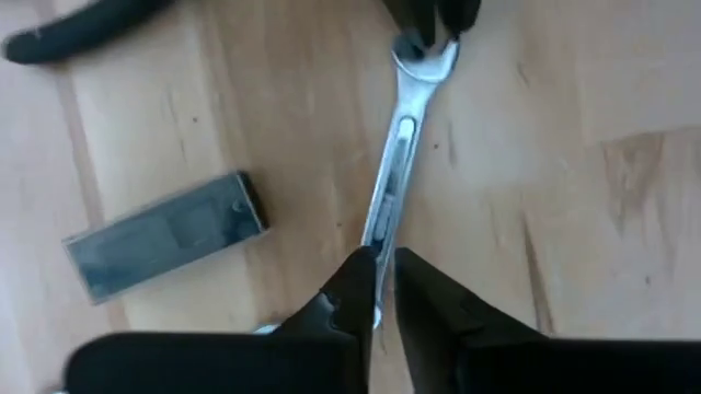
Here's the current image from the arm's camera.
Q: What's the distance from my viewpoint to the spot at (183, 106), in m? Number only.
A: 0.128
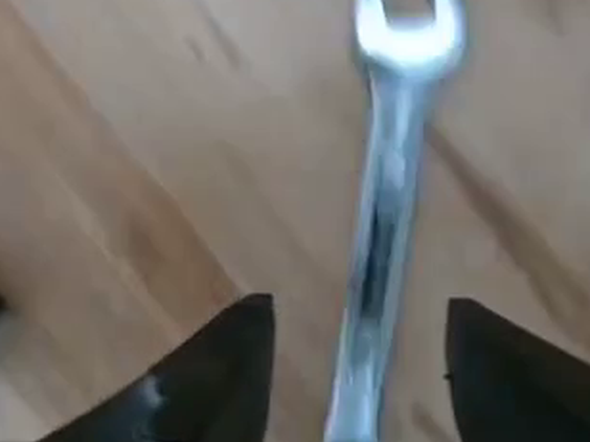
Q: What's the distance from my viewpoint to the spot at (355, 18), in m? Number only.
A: 0.123
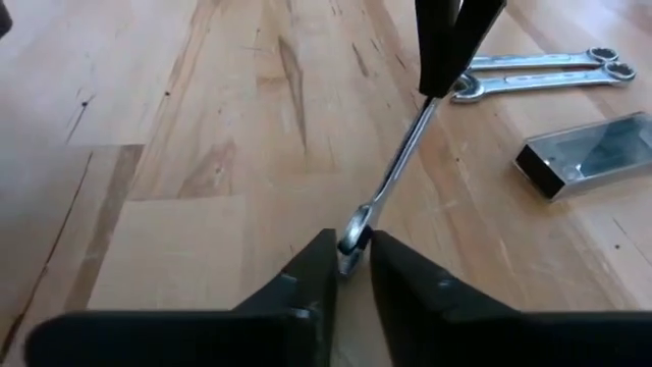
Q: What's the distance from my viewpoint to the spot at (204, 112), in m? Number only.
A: 0.160
